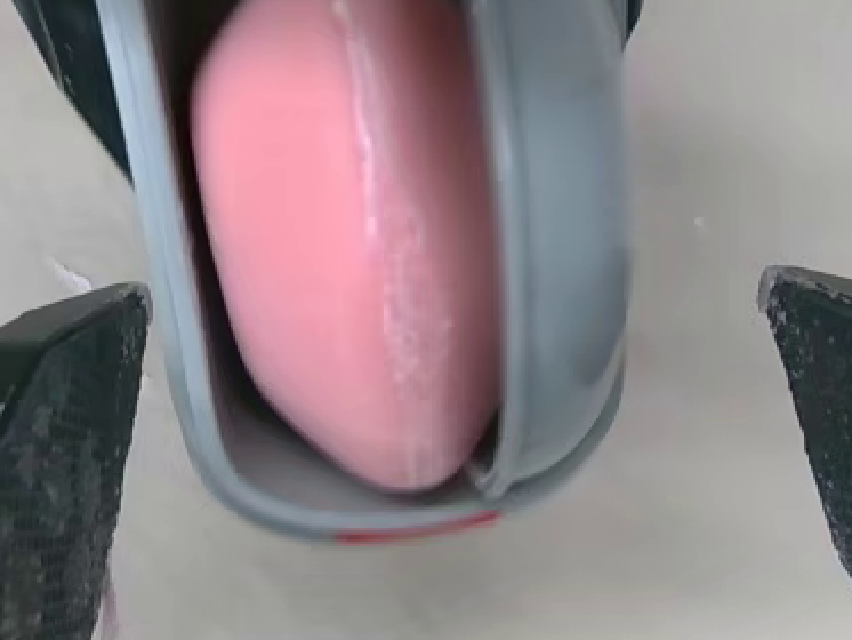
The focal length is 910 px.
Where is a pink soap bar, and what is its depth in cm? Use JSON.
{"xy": [334, 104], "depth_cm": 6.9}
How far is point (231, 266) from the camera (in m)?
0.083
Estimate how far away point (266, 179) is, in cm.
7.6
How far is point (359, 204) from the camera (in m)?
0.070
